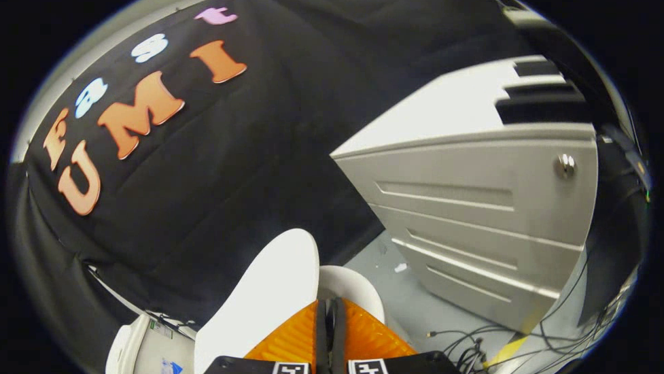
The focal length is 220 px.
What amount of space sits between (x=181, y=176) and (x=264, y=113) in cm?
54.6

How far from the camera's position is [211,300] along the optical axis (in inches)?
39.21

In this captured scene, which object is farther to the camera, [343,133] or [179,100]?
[343,133]

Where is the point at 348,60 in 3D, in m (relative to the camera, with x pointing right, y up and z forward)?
(0.104, 0.918, 1.154)

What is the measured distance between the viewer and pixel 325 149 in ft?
3.900

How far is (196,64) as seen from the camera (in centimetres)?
80.3

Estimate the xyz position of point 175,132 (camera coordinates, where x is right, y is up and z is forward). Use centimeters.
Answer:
(-75.5, 32.5, 82.8)

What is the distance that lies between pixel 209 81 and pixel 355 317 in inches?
48.15

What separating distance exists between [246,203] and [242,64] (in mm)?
866

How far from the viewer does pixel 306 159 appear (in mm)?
1148

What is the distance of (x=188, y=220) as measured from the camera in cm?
90.8

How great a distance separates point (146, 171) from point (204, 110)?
45.2cm

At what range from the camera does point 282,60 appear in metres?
1.010

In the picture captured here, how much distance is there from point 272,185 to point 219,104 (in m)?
0.561

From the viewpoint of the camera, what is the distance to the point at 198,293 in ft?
3.139

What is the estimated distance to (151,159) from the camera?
78.3 centimetres

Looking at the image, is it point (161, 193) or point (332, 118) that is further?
point (332, 118)

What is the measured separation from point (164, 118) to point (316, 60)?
2.979ft

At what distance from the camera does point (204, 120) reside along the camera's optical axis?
0.890 meters

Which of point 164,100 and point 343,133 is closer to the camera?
point 164,100

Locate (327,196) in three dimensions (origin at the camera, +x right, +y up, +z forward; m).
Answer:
(-0.023, -0.063, 1.231)
